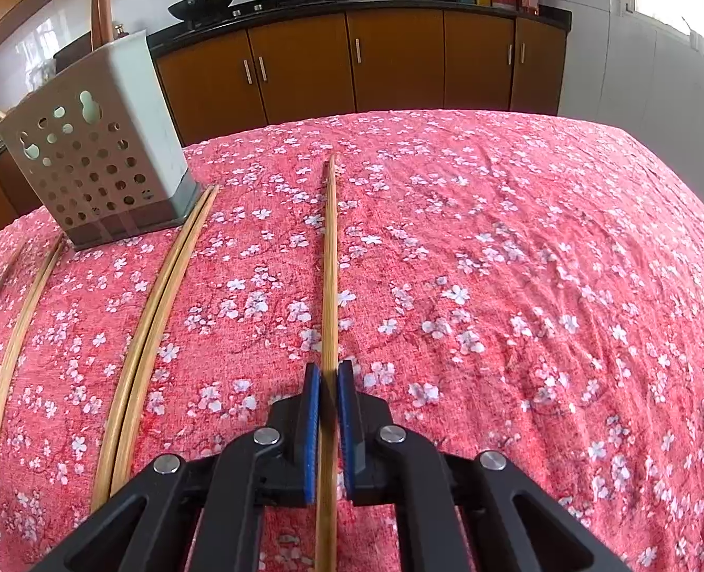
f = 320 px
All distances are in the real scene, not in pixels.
The distance of pixel x=422, y=138 from pixel x=597, y=372 is about 9.3 in.
Pixel x=351, y=317 lies at roughly 5.8 in from the camera.
The vector from pixel x=496, y=393 to pixel x=338, y=475 has a length of 2.7 in.
Pixel x=338, y=475 appears at a camera distance of 4.0 in.
Depth comparison of pixel x=496, y=393 and pixel x=341, y=168: the farther is pixel x=341, y=168.
Along the camera's viewing axis, pixel x=422, y=138 is 10.6 in out.
